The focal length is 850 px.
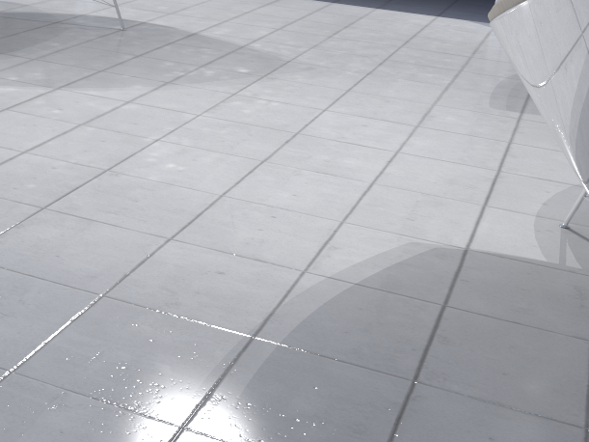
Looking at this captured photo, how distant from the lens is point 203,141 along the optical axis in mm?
2193

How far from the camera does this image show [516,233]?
1.82 m

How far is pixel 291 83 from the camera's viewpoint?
2.78 meters

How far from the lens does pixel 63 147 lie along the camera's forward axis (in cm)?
207

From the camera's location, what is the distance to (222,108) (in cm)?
246

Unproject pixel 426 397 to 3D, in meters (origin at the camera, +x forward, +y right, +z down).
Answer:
(1.26, 0.19, 0.25)

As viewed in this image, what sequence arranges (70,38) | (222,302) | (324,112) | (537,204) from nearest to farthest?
(222,302), (537,204), (324,112), (70,38)

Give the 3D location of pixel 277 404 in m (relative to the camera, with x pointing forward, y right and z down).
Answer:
(1.21, -0.02, 0.26)

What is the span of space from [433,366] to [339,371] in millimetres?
149

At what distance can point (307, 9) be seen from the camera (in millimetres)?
4010

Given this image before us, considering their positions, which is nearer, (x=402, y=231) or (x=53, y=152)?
(x=402, y=231)

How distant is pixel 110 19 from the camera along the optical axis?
11.4ft

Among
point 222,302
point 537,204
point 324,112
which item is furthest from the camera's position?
point 324,112

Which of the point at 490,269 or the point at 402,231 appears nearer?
the point at 490,269

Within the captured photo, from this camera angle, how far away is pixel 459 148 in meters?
2.31

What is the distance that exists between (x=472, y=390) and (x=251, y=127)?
121cm

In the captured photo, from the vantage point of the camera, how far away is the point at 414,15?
4046mm

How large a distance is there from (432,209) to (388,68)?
1.28 meters

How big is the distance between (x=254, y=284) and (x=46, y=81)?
4.50 ft

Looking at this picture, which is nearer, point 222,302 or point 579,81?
point 579,81

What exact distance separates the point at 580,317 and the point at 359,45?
2.05m

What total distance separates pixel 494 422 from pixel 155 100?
5.15 feet

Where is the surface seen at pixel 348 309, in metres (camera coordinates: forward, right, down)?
(1.47, 0.09, 0.15)
